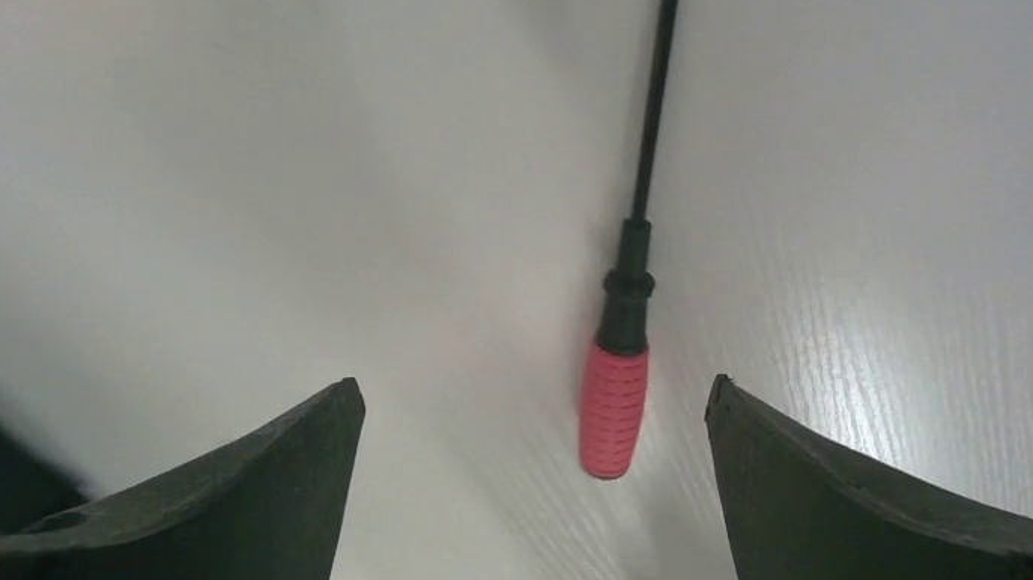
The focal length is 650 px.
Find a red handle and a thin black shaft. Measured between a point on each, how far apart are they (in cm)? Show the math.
Red handle: pixel (612, 400), depth ≈ 21.3 cm
Thin black shaft: pixel (656, 77), depth ≈ 17.1 cm
Difference in the image plane ≈ 9.1 cm
Depth difference = 21.3 - 17.1 = 4.2 cm
Total distance = √(difference in the image plane² + depth difference²) = √(9.1² + 4.2²) = 10.0 cm
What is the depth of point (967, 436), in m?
0.241
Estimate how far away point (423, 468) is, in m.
0.271
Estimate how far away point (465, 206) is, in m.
0.199
